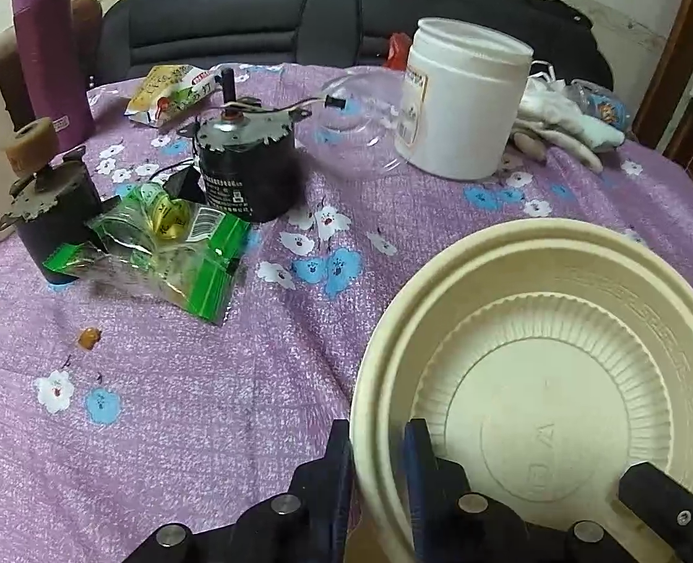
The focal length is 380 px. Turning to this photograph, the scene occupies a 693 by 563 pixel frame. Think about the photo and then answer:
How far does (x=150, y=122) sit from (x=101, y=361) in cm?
24.2

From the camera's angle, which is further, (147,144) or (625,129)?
(625,129)

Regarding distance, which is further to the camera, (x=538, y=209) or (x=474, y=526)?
(x=538, y=209)

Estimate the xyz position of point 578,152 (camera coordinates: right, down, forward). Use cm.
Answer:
(20.7, -12.6, 29.0)

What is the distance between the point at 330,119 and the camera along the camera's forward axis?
30.9 cm

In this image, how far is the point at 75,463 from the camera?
4.83 inches

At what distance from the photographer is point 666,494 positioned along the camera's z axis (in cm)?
7.6

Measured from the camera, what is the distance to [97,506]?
0.369 feet

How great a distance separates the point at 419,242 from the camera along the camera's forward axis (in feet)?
0.717

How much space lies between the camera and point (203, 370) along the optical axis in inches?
6.19

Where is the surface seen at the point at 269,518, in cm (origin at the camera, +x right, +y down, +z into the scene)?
(-1.7, 4.8, 6.7)

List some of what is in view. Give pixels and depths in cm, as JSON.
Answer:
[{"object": "cream bowl", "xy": [551, 396], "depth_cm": 13.5}, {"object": "purple worktop", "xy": [149, 371], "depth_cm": 15.5}, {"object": "white jar", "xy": [458, 105], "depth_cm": 22.1}, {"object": "black motor", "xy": [245, 167], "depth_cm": 19.9}]

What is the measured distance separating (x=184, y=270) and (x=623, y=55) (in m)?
1.724

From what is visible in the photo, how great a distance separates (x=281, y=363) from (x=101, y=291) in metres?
0.120

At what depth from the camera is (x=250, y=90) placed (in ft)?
1.120

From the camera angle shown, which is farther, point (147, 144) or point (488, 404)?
point (147, 144)

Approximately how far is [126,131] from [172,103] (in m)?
0.065

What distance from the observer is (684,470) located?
8.9 cm
